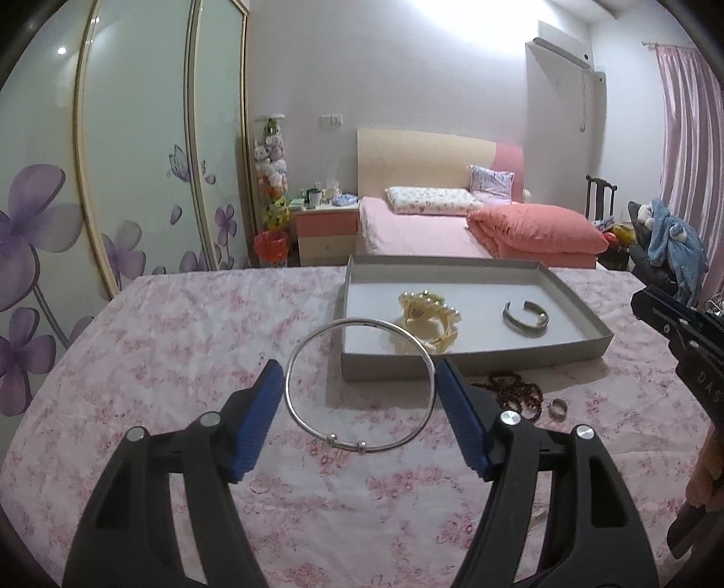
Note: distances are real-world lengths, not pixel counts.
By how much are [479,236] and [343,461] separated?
1.49 m

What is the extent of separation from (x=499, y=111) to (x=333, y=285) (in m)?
2.47

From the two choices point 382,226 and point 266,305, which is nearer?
point 266,305

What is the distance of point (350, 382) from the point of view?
24.8 centimetres

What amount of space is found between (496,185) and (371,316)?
86.34 inches

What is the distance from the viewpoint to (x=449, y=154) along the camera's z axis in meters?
1.97

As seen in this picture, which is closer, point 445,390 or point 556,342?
point 445,390

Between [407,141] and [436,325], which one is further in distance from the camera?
[407,141]

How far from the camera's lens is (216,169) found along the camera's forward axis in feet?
4.70

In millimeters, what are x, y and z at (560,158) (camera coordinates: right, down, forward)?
(2013, -1373, 2013)

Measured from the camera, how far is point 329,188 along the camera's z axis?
6.605 ft

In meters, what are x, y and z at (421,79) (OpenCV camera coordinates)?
(0.480, -1.729, 1.702)

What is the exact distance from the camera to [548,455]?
0.06 metres

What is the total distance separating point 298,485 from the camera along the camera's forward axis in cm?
15.9

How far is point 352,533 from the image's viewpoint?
0.13 meters

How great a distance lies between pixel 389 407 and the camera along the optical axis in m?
0.22

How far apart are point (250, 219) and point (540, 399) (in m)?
2.29

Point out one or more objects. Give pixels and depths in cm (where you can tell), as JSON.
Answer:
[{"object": "thin silver bangle", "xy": [360, 385]}, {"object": "grey tray", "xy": [475, 358], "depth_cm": 23.2}, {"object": "tabletop", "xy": [181, 353], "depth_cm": 26.8}, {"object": "ring", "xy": [558, 408]}, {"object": "floral bench", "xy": [181, 326], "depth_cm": 31.1}]
